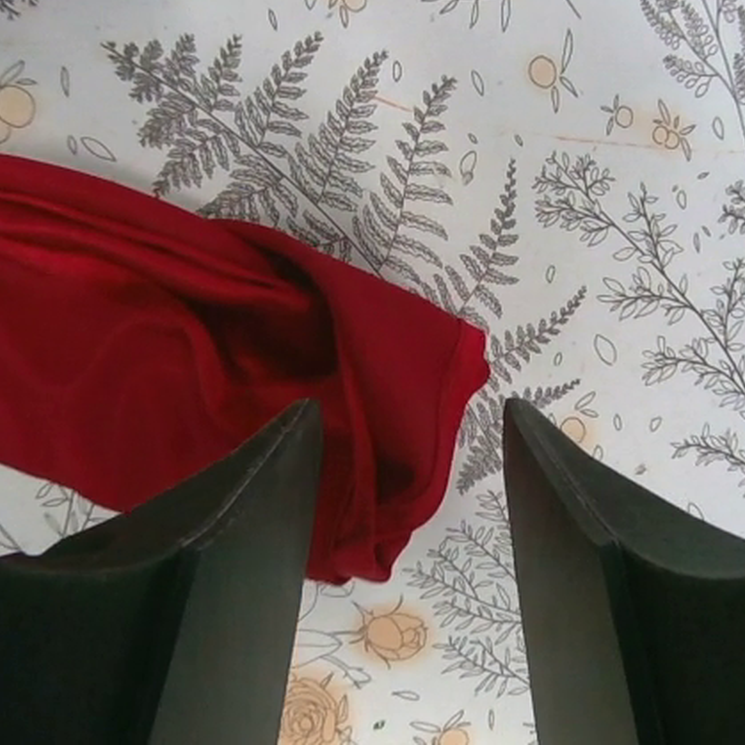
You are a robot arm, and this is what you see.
- Are the gripper and the red cloth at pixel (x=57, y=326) aligned to within 4.5 centimetres? Return a boolean.
= false
- How far must the jaws travel forward to reach the level of the red cloth? Measure in cm. Leave out the unit.
= 3.1
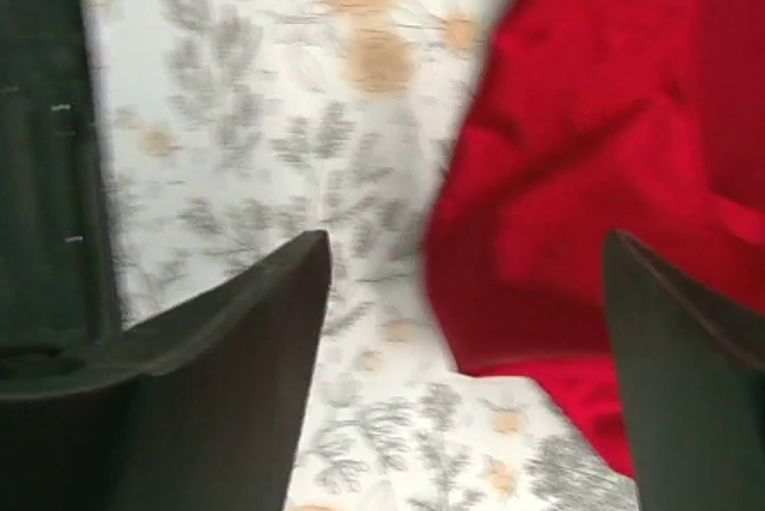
- How far must the jaws travel forward to reach the level of the cloth at pixel (x=671, y=93)? Measure in cm. Leave out the unit.
= 13.8
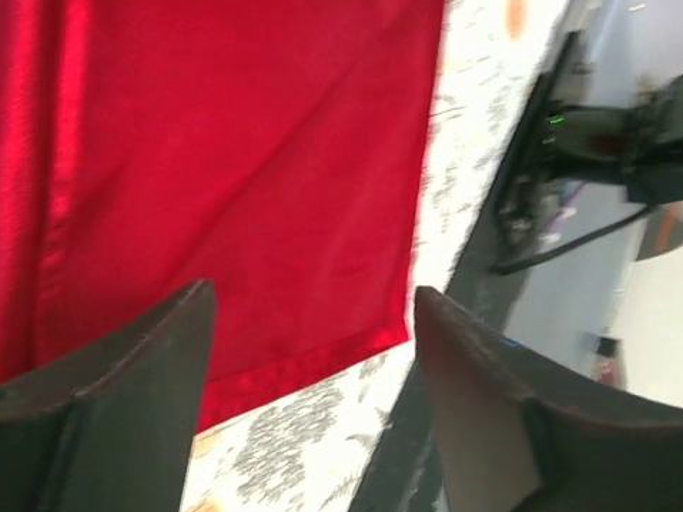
- How far must the jaws travel forward to reach the level of the red cloth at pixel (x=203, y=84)? Measure in cm. Leave out the unit.
= 7.8
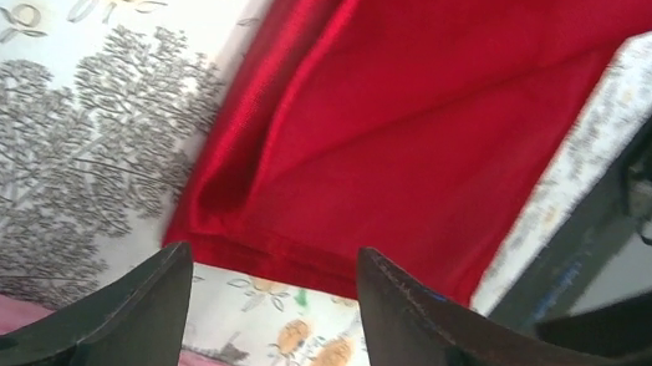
- How far must the jaws travel forward to reach the level of the red cloth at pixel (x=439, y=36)? Measure in cm. Leave out the unit.
= 10.7
